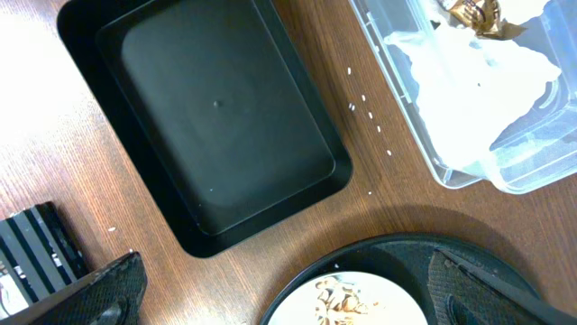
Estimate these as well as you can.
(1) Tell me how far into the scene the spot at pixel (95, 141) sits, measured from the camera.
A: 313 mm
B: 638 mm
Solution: A: 313 mm
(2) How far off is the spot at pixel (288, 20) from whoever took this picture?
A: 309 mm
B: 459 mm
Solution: A: 309 mm
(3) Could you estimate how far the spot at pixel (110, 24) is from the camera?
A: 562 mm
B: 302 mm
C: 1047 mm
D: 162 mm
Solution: B: 302 mm
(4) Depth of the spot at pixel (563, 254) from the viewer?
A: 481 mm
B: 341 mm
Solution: B: 341 mm
